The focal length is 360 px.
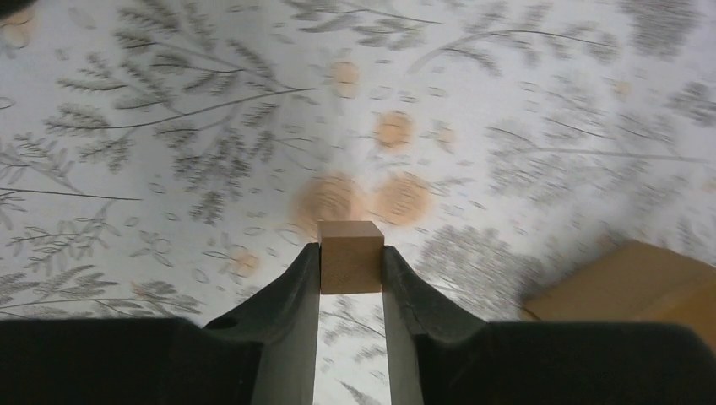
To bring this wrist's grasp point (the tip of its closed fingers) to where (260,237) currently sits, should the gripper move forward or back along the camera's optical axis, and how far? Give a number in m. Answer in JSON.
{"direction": "forward", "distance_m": 0.041}

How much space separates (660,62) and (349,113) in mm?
196

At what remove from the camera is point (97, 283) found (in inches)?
7.01

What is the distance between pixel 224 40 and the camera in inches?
6.55

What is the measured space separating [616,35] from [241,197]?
23.1 cm

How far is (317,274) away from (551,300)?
0.599ft

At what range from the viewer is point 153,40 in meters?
0.160

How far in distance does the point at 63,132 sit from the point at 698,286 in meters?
0.327

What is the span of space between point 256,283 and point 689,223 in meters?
0.296

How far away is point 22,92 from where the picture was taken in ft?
0.507

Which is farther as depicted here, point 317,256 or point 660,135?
point 660,135

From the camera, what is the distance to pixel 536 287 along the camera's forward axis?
237mm

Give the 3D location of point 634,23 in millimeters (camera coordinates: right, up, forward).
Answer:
(160, 107, 209)

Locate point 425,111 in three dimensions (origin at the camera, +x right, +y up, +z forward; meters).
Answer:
(0.035, 0.051, 0.194)

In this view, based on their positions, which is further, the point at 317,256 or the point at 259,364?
the point at 317,256

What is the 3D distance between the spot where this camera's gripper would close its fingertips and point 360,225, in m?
0.021

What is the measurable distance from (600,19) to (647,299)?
0.526ft

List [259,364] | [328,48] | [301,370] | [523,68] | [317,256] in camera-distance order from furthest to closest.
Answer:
[523,68]
[328,48]
[317,256]
[301,370]
[259,364]

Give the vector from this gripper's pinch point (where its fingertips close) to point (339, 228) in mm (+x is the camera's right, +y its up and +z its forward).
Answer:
(-7, 9, 13)

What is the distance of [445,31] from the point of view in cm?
18.7

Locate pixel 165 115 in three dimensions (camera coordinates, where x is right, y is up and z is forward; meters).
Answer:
(-0.091, 0.043, 0.168)

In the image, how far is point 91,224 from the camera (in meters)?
0.172

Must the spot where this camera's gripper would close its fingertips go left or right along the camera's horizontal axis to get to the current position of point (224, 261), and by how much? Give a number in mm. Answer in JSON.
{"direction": "left", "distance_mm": 69}

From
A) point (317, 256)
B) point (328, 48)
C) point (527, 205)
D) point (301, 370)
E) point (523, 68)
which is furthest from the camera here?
point (527, 205)

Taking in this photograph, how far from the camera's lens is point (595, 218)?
9.24 inches

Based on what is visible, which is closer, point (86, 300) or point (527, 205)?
point (86, 300)

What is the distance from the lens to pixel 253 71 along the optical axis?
0.564 feet
